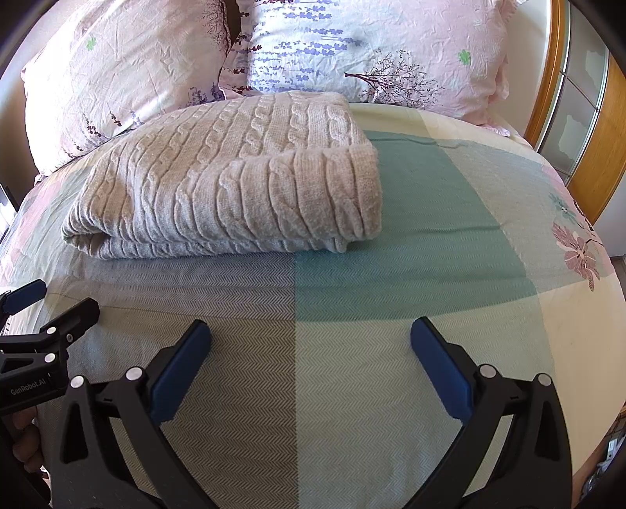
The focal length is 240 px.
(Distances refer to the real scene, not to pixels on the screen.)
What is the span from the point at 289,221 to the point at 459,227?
0.126m

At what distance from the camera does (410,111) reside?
0.884ft

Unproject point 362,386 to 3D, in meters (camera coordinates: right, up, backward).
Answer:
(0.022, -0.058, -0.093)

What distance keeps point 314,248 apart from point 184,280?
7.8 cm

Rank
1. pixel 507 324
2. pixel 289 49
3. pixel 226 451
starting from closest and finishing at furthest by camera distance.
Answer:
pixel 226 451, pixel 507 324, pixel 289 49

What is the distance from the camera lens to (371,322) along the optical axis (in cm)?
11.2

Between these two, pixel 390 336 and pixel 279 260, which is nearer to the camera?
pixel 390 336

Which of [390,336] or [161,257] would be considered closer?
[390,336]

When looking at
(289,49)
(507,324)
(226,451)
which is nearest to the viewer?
(226,451)

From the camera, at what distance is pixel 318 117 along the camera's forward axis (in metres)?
0.137

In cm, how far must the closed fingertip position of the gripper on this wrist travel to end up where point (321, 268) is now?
2.9

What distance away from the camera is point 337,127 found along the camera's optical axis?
4.99 inches

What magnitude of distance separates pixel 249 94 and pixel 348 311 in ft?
1.091

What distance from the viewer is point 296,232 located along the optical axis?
0.361 feet

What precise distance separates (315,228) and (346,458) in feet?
0.341

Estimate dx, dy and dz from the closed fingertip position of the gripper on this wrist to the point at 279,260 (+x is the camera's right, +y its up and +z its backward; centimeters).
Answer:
(-1.9, 3.4, -0.5)

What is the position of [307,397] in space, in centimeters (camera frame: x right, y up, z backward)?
(-0.2, -6.1, -9.1)

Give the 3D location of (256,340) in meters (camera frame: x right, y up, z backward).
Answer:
(-0.027, -0.040, -0.107)

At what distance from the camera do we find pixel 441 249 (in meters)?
0.138

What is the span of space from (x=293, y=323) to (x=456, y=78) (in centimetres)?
35.9

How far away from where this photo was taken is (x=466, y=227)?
15.1cm

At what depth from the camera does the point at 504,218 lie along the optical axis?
160 mm

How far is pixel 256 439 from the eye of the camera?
0.078 m

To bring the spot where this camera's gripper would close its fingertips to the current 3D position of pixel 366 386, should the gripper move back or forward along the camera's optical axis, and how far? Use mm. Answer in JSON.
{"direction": "back", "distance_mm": 36}

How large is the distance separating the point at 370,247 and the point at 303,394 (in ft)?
0.294

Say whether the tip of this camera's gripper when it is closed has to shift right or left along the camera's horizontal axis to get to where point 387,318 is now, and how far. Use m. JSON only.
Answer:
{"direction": "right", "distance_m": 0.036}

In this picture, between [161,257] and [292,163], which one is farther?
[161,257]
